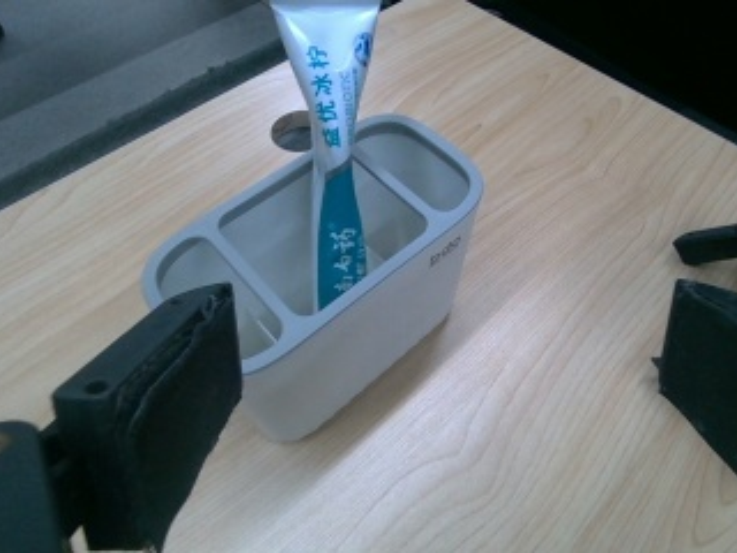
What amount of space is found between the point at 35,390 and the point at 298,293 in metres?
0.17

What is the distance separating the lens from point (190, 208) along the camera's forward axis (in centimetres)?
37.2

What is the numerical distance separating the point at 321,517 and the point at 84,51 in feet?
5.35

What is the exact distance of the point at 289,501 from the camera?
0.870ft

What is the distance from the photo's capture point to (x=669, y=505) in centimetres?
25.1

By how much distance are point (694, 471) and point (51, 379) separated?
14.55 inches

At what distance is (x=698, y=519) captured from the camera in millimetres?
247

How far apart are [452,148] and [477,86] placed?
0.760 feet

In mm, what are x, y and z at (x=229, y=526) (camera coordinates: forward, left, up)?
(260, 71, -128)

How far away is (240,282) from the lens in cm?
21.5

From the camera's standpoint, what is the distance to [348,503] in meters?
0.26

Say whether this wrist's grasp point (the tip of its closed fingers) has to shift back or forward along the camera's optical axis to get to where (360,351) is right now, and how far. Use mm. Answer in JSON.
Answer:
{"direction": "forward", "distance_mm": 128}

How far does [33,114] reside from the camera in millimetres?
1326

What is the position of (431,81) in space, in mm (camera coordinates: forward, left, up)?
(443, -57, 174)

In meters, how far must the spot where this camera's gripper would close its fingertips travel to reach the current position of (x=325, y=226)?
0.12

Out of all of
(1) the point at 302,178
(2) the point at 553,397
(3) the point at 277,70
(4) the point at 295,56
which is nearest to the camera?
(4) the point at 295,56

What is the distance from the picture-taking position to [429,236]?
0.697ft

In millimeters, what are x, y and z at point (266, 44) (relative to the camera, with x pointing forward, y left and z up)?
(1474, 297, 676)

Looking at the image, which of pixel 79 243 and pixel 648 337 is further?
pixel 79 243

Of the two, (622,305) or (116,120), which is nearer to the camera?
(622,305)

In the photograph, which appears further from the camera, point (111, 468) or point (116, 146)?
point (116, 146)

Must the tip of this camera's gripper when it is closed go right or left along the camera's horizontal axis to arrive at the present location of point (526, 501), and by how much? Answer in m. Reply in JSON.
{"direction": "right", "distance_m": 0.066}

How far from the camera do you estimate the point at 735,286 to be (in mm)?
318

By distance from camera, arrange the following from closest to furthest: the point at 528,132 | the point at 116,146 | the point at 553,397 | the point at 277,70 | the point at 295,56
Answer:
1. the point at 295,56
2. the point at 553,397
3. the point at 528,132
4. the point at 277,70
5. the point at 116,146

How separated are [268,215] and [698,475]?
0.867 ft

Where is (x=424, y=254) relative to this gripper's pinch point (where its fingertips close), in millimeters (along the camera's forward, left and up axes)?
(102, -8, 17)

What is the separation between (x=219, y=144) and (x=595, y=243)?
0.30m
